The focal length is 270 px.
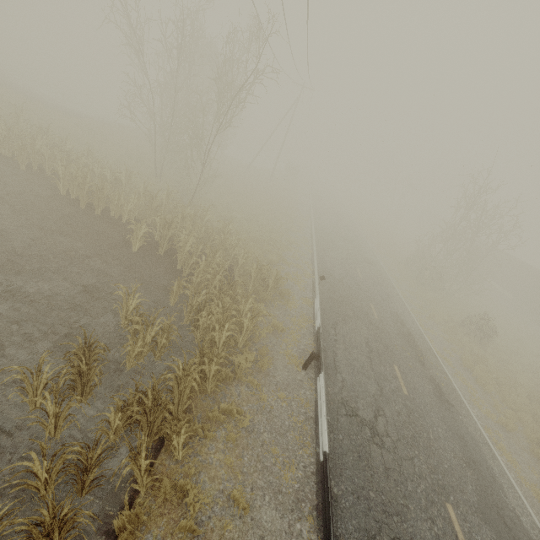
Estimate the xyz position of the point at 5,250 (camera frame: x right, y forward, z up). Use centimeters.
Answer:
(-872, 890, 65)

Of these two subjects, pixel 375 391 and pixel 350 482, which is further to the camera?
pixel 375 391

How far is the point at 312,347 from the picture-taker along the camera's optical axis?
10.9 metres

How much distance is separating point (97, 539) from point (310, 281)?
43.5 feet

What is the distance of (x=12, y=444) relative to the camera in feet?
16.9

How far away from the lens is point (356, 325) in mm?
13477

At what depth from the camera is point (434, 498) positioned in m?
7.29

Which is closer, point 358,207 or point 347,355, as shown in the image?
point 347,355

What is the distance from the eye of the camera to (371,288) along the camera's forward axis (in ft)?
61.1

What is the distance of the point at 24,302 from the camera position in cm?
765

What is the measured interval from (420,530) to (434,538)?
1.12 feet

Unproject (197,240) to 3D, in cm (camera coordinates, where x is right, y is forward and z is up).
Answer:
(-371, 1373, 148)

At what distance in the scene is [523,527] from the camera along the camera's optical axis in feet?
25.5

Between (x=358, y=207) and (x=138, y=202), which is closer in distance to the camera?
(x=138, y=202)

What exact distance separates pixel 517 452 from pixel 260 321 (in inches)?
458

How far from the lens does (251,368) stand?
28.7ft

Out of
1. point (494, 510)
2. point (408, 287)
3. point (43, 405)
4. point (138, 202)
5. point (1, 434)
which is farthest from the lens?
point (408, 287)

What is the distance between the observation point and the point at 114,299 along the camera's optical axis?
906cm

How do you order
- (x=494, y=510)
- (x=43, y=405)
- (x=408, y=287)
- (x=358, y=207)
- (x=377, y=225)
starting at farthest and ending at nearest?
(x=358, y=207)
(x=377, y=225)
(x=408, y=287)
(x=494, y=510)
(x=43, y=405)

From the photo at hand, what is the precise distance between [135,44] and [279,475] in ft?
104

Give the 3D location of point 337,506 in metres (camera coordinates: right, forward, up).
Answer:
(1.56, 6.20, -5.43)

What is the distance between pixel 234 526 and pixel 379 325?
1148 centimetres

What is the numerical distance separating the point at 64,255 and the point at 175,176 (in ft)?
44.3
